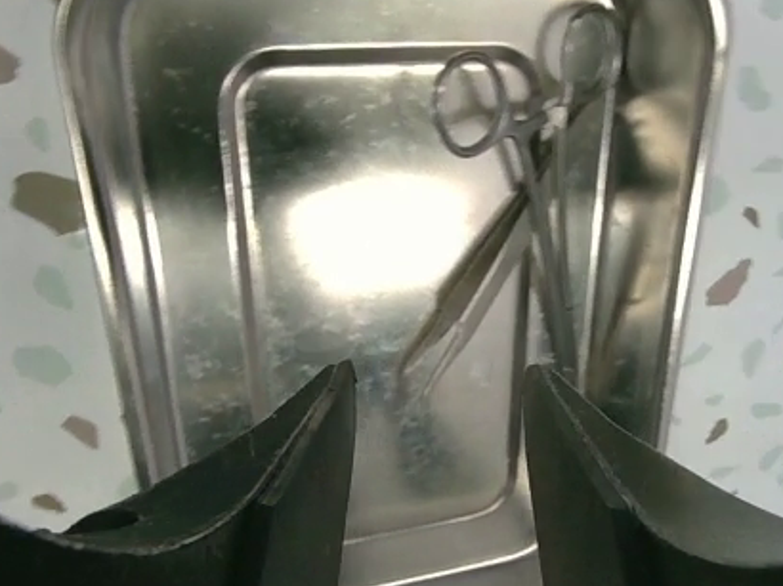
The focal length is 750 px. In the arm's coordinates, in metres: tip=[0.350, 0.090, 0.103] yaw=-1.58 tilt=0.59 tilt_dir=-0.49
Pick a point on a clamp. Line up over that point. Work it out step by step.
Clamp: pixel (539, 201)
Spot straight below the gripper: (352, 250)
Error right in the image ≈ 0.062 m
Error up in the image ≈ 0.012 m
Image right, in the arm's axes = (cos(yaw), sin(yaw)) = (cos(-1.58), sin(-1.58)) = (-0.009, -1.000)
Image up, in the arm's axes = (-sin(yaw), cos(yaw)) = (1.000, -0.009)
Move = error right · image right + error up · image up = 0.062 · (-0.009, -1.000) + 0.012 · (1.000, -0.009) = (0.011, -0.062) m
Goal = tip + move = (0.350, 0.090) + (0.011, -0.062) = (0.361, 0.028) m
Distance to move = √(0.011² + (-0.062)²) = 0.063 m
Lined up before moving (within 0.02 m)? 0.063 ≥ 0.02, so no
